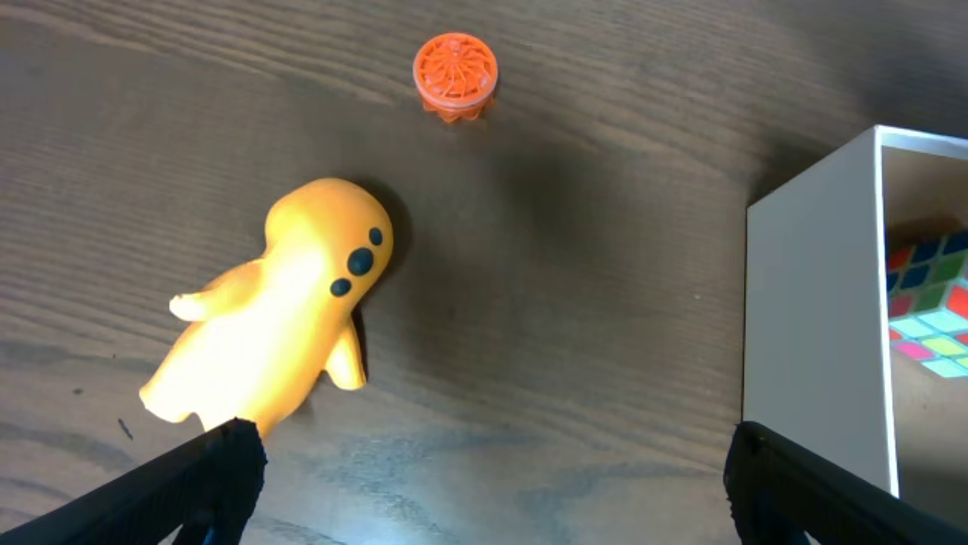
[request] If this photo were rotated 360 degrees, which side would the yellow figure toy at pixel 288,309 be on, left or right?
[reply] left
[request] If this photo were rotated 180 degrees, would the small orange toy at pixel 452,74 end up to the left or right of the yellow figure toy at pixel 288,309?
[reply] left
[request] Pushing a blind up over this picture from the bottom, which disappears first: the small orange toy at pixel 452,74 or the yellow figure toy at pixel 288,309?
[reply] the yellow figure toy
